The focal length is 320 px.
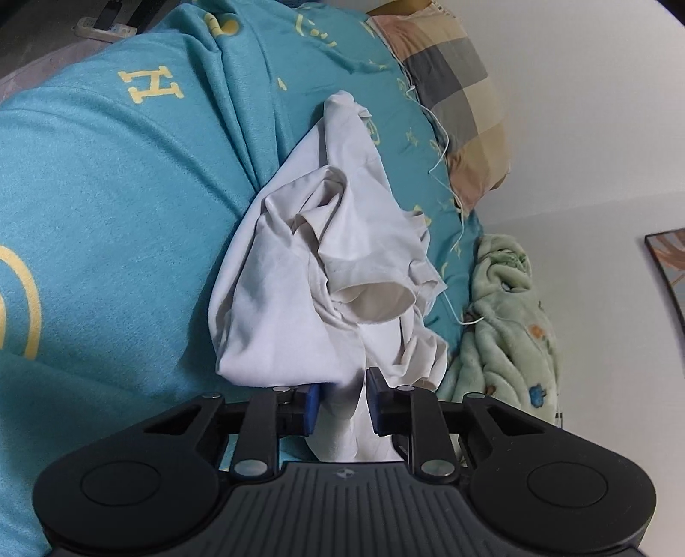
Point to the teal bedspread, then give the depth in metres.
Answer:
(107, 206), 0.137 metres

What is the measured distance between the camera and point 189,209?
0.602 feet

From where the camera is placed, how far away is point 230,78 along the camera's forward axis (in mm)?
200

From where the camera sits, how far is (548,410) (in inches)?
20.71

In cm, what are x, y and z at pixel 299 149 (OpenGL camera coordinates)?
(-4.0, 13.1, -25.8)

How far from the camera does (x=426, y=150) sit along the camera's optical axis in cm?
69.8

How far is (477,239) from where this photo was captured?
98.9 centimetres

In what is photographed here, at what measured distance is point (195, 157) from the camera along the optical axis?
0.604 ft

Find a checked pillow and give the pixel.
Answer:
(458, 99)

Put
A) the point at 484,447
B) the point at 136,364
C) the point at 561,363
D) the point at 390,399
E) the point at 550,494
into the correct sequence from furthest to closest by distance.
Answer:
the point at 561,363, the point at 136,364, the point at 390,399, the point at 484,447, the point at 550,494

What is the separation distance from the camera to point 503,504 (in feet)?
0.148

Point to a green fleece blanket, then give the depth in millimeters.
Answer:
[510, 326], 634 millimeters

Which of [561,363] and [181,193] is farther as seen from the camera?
[561,363]

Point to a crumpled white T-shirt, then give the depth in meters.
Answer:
[317, 274], 0.200 meters

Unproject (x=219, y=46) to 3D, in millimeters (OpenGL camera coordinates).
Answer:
(-106, 212, -191)

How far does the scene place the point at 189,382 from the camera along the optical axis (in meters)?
0.168

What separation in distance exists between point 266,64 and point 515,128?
3.943 ft

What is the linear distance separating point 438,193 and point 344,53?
42.4 centimetres

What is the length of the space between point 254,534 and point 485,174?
1.164m

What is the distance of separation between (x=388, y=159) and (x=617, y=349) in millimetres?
937

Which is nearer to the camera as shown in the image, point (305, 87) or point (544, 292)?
point (305, 87)
